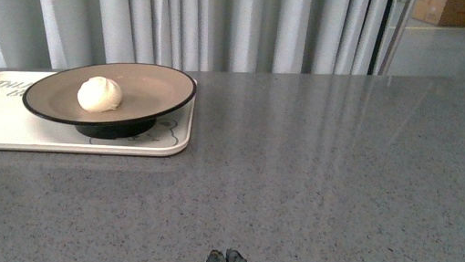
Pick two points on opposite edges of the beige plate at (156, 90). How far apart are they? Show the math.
True span ≈ 21.9 cm
Edges: (23, 96), (194, 91)
Span in the image = √((194 - 23)² + (96 - 91)²) = 171 px
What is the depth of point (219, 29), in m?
0.686
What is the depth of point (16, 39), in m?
0.707
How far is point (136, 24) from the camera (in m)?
0.667
